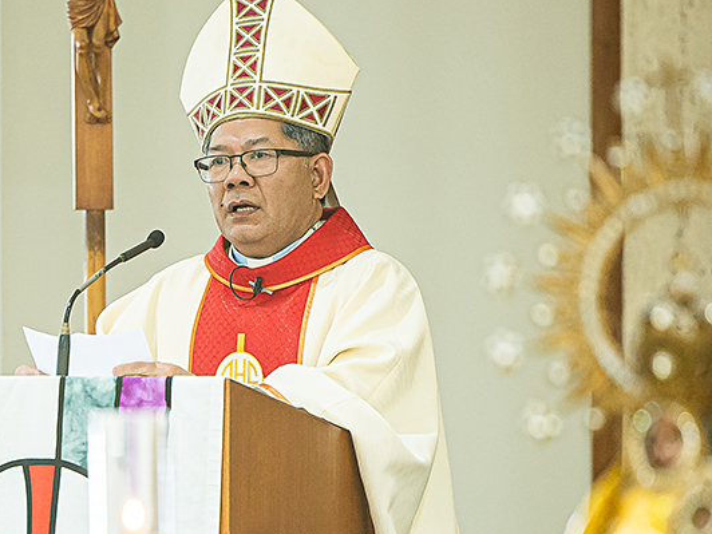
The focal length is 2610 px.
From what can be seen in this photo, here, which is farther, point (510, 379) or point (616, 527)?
point (510, 379)

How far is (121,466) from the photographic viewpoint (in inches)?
67.8

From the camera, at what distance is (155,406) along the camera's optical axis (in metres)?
3.54

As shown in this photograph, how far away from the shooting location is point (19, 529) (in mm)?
3643

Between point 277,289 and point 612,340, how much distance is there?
2.66 metres

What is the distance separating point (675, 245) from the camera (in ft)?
25.3

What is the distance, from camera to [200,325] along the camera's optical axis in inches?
208

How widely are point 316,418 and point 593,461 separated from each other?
394 cm

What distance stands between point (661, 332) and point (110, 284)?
5807 mm

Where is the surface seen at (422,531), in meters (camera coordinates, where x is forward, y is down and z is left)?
(4.50, 0.46, -0.11)

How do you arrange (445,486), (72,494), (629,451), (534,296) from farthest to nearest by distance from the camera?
(534,296) > (445,486) > (72,494) > (629,451)

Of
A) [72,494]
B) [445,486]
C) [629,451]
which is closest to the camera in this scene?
[629,451]

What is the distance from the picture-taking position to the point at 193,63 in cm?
547

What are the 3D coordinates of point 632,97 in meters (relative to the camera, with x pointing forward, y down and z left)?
(2.57, -0.17, -0.27)

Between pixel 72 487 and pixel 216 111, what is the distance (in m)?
1.72

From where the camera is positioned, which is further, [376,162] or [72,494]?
[376,162]

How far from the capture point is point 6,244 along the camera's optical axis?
812cm

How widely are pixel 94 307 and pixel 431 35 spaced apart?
9.74 feet

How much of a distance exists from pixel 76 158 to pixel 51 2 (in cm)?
318

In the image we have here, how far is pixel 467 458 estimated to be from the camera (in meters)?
7.87

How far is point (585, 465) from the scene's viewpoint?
7.80 metres

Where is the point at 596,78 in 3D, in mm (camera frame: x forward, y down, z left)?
(7874, -569, -724)

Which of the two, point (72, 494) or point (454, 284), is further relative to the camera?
point (454, 284)
